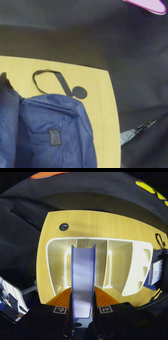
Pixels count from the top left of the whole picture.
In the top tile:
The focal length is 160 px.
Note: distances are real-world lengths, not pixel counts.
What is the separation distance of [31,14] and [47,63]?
0.247m

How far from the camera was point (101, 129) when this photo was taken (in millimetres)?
505

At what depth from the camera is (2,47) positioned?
21.37 inches

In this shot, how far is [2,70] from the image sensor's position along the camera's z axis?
538 millimetres

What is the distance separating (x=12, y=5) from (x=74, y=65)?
0.356 m

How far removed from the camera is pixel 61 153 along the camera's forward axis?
378 millimetres

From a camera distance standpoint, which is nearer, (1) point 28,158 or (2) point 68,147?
(1) point 28,158

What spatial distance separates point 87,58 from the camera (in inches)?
24.30

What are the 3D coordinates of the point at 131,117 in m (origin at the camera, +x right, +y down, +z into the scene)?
(0.285, 0.191, 0.877)

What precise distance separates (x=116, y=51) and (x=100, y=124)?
0.291 meters

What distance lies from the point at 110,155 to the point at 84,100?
226 mm

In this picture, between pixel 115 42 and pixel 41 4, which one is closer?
pixel 41 4

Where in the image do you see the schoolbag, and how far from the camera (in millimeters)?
(53, 137), 396 millimeters

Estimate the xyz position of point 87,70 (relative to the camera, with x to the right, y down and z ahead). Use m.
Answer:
(0.017, -0.062, 0.669)

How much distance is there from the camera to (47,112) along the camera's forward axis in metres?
0.444

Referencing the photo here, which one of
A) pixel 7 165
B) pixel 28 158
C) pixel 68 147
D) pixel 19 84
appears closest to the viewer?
pixel 7 165

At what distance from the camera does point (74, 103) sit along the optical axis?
47.6 cm

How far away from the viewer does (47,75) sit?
22.92 inches
